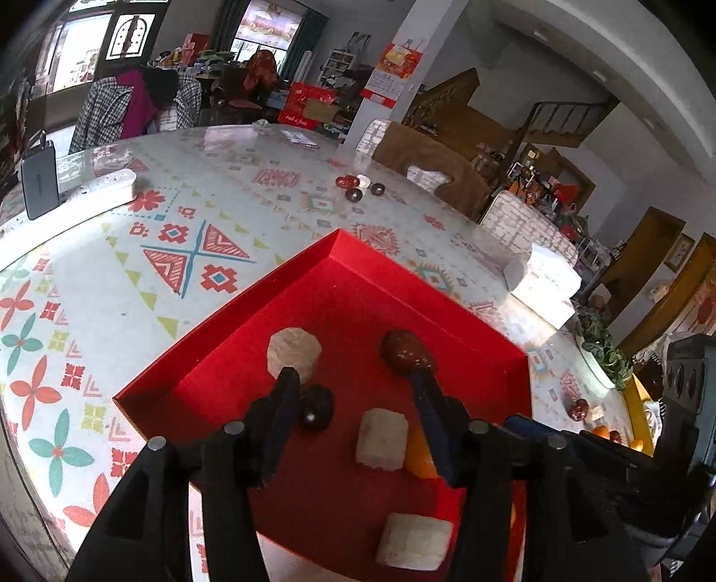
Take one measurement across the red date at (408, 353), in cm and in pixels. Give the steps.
Physical span ≈ 3.0 cm
Opposite edges: (391, 369), (422, 342)
Apparent span = √((422 - 391)² + (369 - 342)²) = 41 px
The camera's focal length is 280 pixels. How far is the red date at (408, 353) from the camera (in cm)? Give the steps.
Distance = focal length × physical span / apparent span = 280 × 3.0 / 41 = 20.5 cm
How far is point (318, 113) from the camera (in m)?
2.144
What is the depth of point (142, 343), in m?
0.136
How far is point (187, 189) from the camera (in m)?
0.270
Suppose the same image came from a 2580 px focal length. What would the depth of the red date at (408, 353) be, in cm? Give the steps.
Distance = focal length × physical span / apparent span = 2580 × 3.0 / 41 = 188.8 cm
